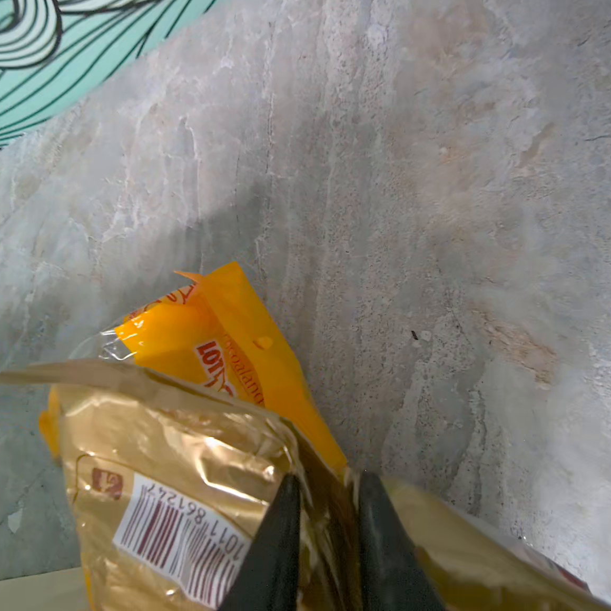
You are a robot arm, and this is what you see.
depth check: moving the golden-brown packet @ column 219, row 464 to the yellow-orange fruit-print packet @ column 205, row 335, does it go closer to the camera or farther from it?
farther
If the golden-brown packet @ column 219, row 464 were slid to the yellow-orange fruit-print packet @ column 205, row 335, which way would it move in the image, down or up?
up
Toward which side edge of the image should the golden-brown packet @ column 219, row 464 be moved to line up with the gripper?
right
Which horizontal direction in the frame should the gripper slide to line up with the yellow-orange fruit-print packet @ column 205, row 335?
left
